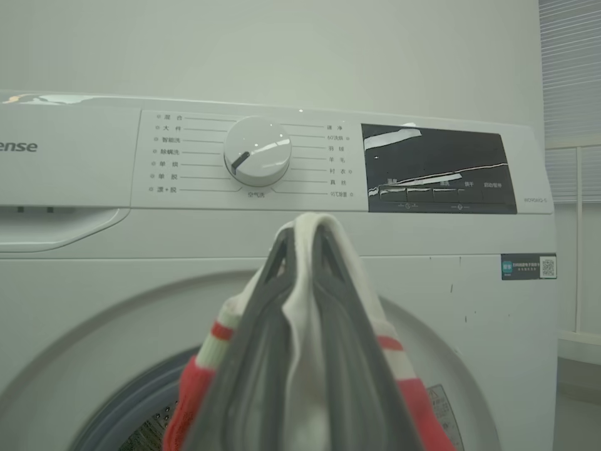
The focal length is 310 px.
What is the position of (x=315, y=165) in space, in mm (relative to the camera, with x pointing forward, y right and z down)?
(275, 14, -54)

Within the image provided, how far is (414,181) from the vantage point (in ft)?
0.947

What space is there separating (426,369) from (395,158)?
20.4 cm

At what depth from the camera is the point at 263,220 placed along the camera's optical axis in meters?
0.261

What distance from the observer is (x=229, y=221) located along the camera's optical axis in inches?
10.13

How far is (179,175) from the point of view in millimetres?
255

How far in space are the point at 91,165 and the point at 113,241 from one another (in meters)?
0.064

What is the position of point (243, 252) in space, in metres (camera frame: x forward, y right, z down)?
(0.257, -0.046, 0.022)

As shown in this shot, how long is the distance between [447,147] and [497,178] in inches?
2.38

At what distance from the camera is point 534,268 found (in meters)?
0.296

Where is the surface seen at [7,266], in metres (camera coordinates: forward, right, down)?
(0.230, -0.218, 0.031)

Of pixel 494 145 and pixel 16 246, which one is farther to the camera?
pixel 494 145

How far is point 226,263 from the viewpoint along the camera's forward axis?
25.4cm

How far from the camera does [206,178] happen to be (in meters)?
0.258

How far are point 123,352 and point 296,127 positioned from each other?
24.1 cm

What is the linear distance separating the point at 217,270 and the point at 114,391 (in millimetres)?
131

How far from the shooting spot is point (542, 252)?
0.980 ft

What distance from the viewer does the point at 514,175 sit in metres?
0.307

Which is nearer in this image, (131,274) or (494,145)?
(131,274)

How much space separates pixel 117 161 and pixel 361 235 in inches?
8.31

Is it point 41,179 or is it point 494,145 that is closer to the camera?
point 41,179
